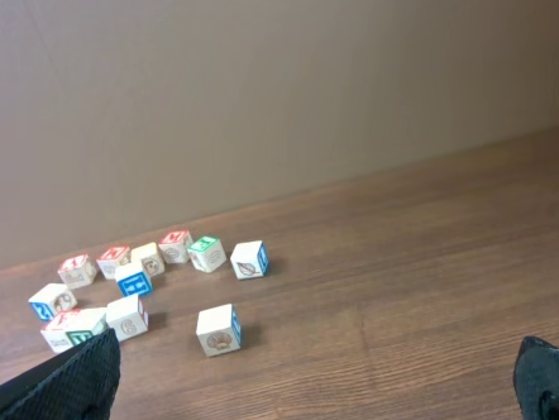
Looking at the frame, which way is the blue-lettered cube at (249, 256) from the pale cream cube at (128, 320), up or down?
up
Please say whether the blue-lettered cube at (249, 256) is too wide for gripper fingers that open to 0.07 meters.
nope
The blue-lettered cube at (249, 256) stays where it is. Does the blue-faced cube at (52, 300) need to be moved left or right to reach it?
right
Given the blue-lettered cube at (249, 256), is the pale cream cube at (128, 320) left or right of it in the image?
left
